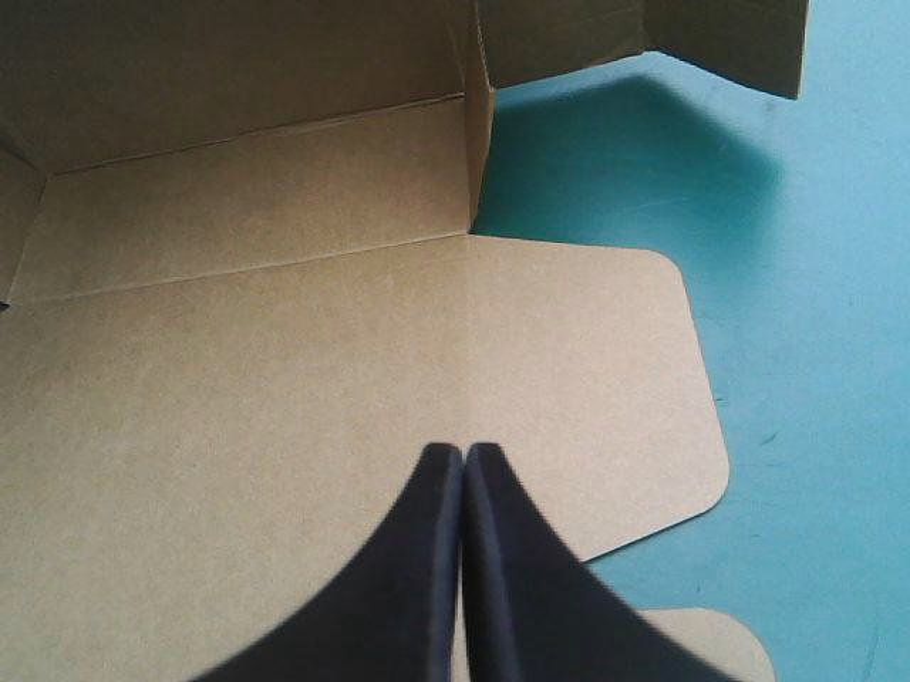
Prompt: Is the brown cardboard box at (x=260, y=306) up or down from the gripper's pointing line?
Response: down

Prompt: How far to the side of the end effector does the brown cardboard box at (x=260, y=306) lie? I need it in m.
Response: 0.098 metres to the left

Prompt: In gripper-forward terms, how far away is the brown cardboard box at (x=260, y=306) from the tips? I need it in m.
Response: 0.226 metres

